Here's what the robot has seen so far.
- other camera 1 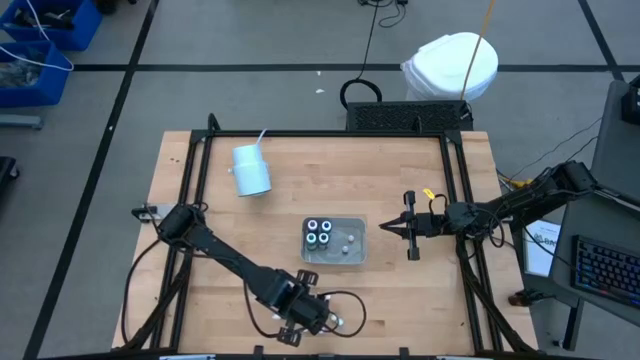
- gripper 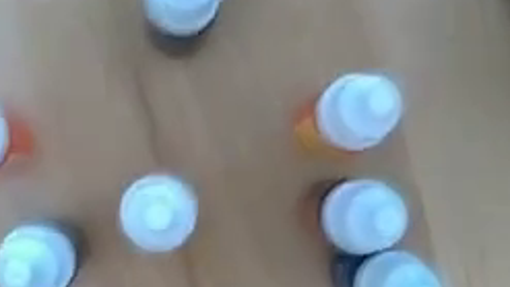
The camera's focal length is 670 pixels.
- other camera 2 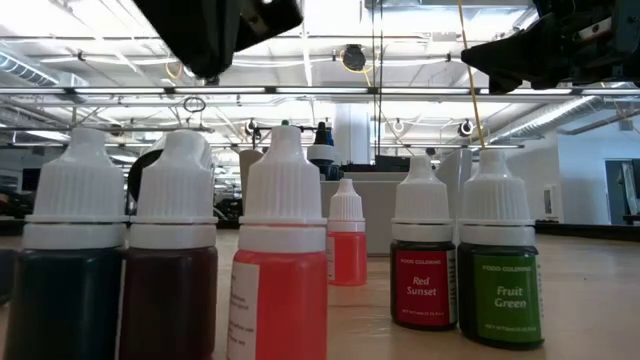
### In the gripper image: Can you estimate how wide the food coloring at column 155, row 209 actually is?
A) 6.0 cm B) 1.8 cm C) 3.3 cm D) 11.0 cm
B) 1.8 cm

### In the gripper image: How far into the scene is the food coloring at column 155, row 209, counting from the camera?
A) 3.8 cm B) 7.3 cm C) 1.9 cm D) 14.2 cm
D) 14.2 cm

